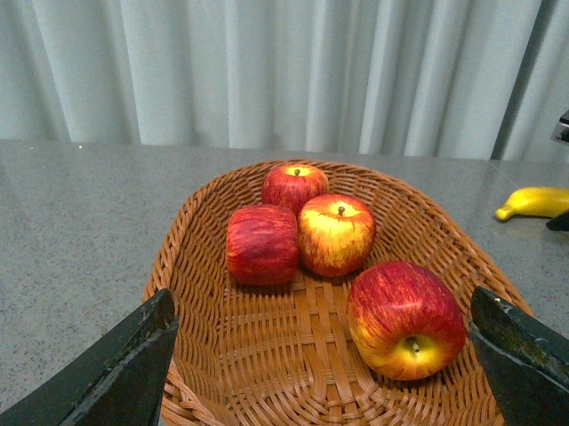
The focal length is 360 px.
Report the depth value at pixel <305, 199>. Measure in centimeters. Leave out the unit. 34.0
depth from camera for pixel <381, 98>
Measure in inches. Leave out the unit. 24.1
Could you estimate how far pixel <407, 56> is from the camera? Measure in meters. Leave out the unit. 0.597
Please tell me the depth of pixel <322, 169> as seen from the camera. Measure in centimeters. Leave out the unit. 41.4
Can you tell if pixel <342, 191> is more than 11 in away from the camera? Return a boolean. True
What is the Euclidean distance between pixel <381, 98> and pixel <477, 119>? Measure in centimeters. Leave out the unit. 17.5
